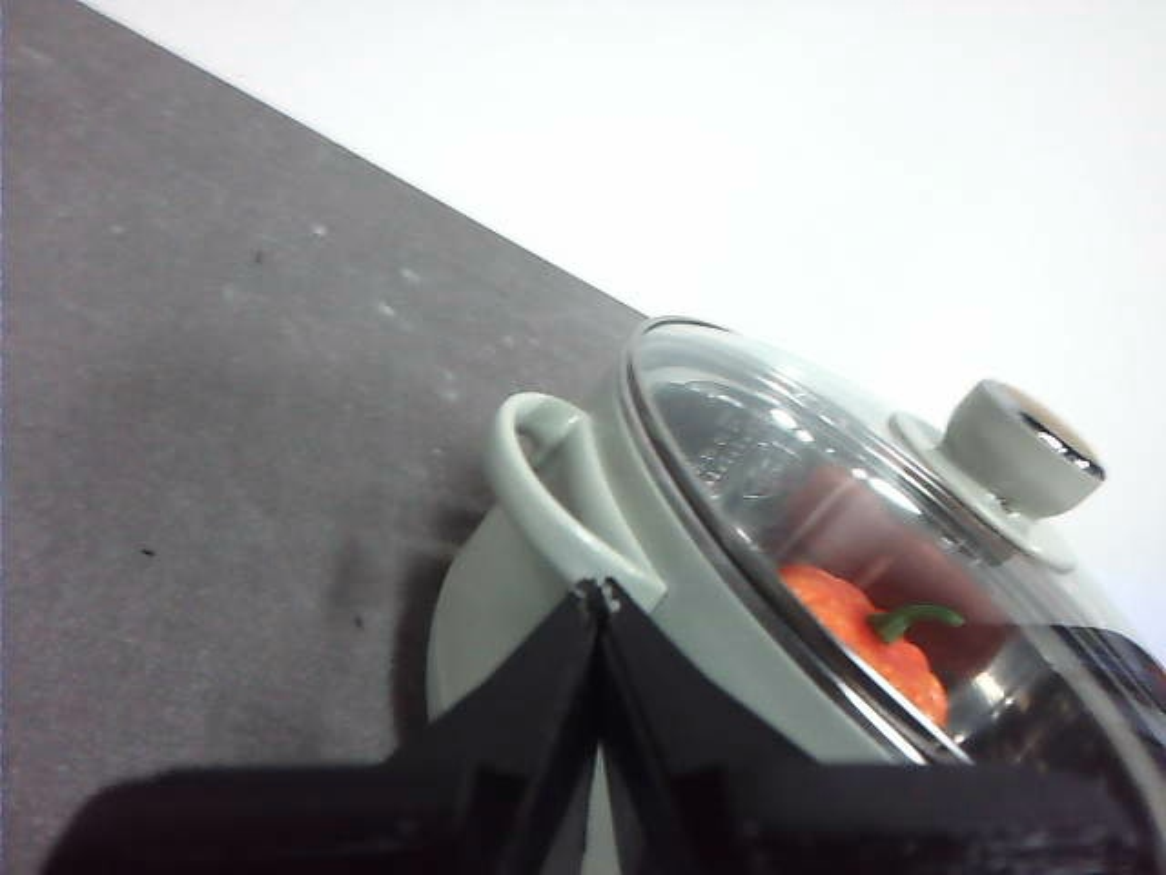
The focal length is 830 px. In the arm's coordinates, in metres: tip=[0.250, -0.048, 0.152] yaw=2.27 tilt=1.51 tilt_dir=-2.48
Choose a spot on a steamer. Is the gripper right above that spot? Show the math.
Steamer: pixel (549, 549)
Going straight down, the gripper lands: below the picture
Offset right in the picture ≈ 0.004 m
Offset up in the picture ≈ 0.056 m
Picture right, in the arm's axes = (cos(yaw), sin(yaw)) = (cos(2.27), sin(2.27)) = (-0.644, 0.765)
Picture up, in the arm's axes = (-sin(yaw), cos(yaw)) = (-0.765, -0.644)
Move = offset right * picture right + offset up * picture up = 0.004 * (-0.644, 0.765) + 0.056 * (-0.765, -0.644) = (-0.045, -0.033) m
New position = tip + move = (0.250, -0.048) + (-0.045, -0.033) = (0.205, -0.081) m
Distance to move = sqrt((-0.045)^2 + (-0.033)^2) = 0.056 m
Lined up (within 0.02 m)? 0.056 >= 0.02, so no
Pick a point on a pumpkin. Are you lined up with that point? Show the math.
Pumpkin: pixel (866, 629)
Going straight down, the gripper lands: below the picture
Offset right in the picture ≈ 0.142 m
Offset up in the picture ≈ 0.136 m
Picture right, in the arm's axes = (cos(yaw), sin(yaw)) = (cos(2.27), sin(2.27)) = (-0.644, 0.765)
Picture up, in the arm's axes = (-sin(yaw), cos(yaw)) = (-0.765, -0.644)
Move = offset right * picture right + offset up * picture up = 0.142 * (-0.644, 0.765) + 0.136 * (-0.765, -0.644) = (-0.195, 0.021) m
New position = tip + move = (0.250, -0.048) + (-0.195, 0.021) = (0.055, -0.027) m
Distance to move = sqrt((-0.195)^2 + 0.021^2) = 0.196 m
Lined up (within 0.02 m)? 0.196 >= 0.02, so no
